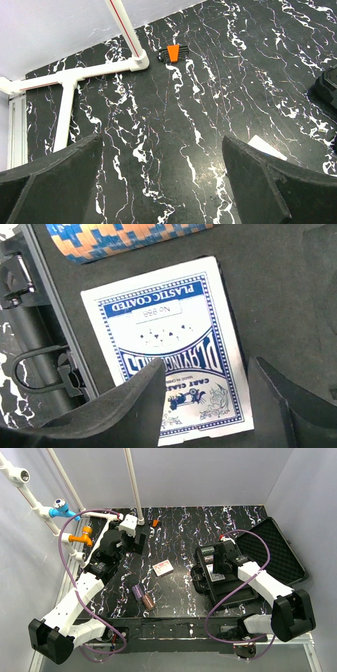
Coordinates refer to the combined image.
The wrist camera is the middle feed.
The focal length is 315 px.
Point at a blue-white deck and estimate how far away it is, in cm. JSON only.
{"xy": [167, 326], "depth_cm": 14.9}
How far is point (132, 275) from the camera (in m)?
0.15
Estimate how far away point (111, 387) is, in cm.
16.6
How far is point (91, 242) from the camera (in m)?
0.13
